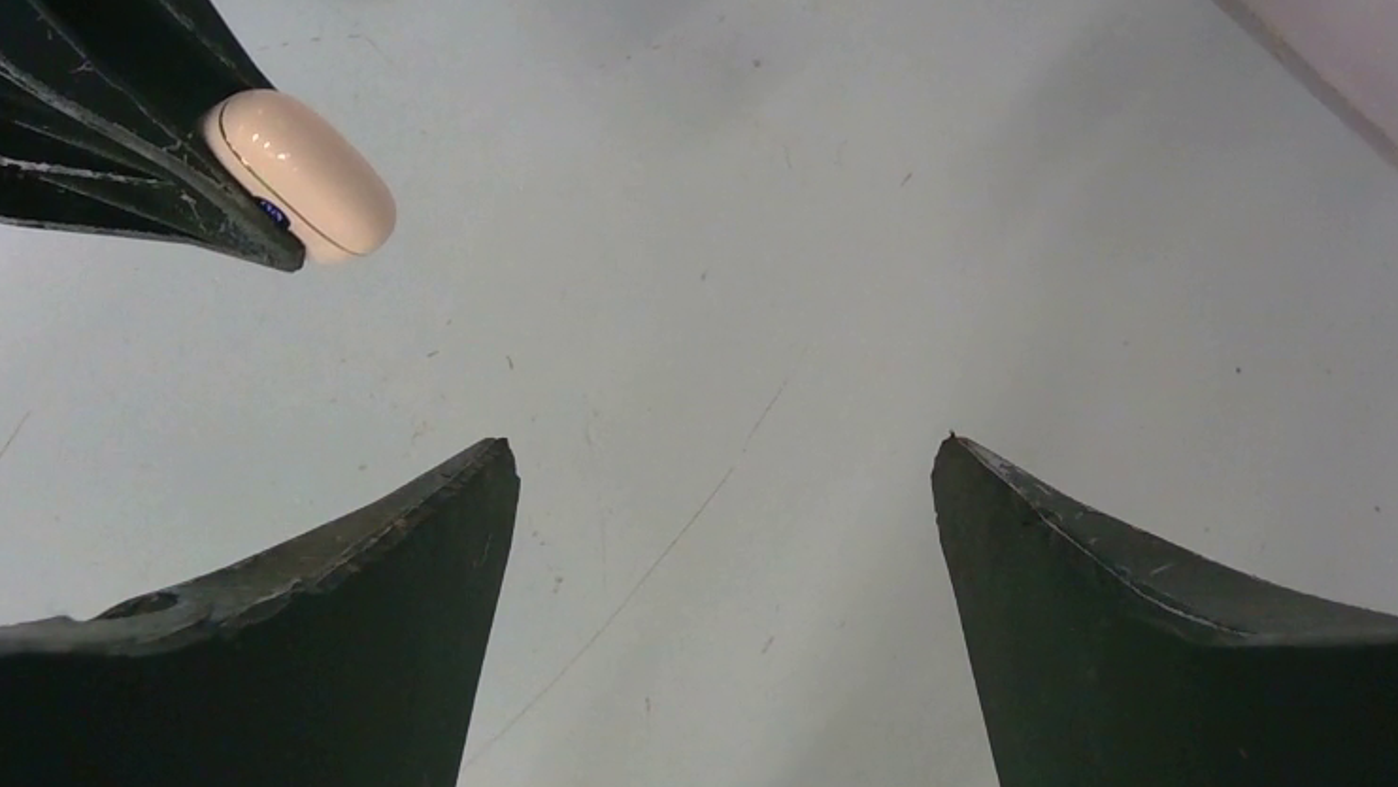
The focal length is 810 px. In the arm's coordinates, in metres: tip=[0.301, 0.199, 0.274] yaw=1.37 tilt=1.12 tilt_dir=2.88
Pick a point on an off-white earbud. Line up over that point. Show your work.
Off-white earbud: pixel (278, 146)
Spot straight below the gripper: (658, 518)
Error right in the picture ~ -0.110 m
Error up in the picture ~ 0.085 m
Picture right, in the arm's axes = (cos(yaw), sin(yaw)) = (cos(1.37), sin(1.37)) = (0.199, 0.980)
Picture up, in the arm's axes = (-sin(yaw), cos(yaw)) = (-0.980, 0.199)
Move = error right * picture right + error up * picture up = -0.110 * (0.199, 0.980) + 0.085 * (-0.980, 0.199) = (-0.105, -0.091) m
Goal = tip + move = (0.301, 0.199) + (-0.105, -0.091) = (0.196, 0.108) m
Distance to move = sqrt((-0.105)**2 + (-0.091)**2) = 0.139 m
Lined up already (within 0.02 m)? 0.139 >= 0.02, so no
